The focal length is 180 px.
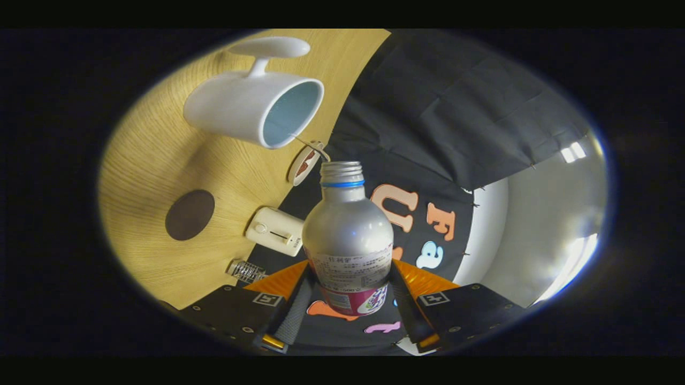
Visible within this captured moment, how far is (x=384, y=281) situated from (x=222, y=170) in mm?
275

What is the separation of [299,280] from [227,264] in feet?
1.563

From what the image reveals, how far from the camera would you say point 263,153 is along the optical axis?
1.087 ft

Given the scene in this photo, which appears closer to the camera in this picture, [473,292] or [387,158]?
[473,292]

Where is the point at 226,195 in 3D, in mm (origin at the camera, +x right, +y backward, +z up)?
(-223, -268, 9)

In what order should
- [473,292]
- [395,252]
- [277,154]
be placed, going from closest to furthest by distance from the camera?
[473,292] < [277,154] < [395,252]

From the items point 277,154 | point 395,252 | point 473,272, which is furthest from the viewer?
point 473,272

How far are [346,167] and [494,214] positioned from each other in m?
1.920

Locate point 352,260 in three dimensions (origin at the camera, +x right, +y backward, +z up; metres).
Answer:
(0.003, -0.100, -0.042)

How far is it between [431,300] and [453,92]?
856 mm

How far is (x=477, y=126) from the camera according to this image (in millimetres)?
613

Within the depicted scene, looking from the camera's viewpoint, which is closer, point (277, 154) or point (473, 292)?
point (473, 292)

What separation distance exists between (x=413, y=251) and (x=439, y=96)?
924mm

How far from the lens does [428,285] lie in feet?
0.296

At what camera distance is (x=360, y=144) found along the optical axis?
0.994 meters

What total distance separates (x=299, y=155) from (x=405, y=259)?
794 millimetres

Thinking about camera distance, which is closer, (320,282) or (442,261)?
(320,282)

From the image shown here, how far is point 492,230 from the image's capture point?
127.6 centimetres

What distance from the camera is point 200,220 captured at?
0.202 meters

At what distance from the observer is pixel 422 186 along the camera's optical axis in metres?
1.034

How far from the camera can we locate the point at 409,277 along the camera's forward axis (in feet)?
0.340

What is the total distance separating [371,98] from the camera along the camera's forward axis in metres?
0.724

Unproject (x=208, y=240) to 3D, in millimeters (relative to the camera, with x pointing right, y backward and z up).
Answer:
(-280, -261, -94)
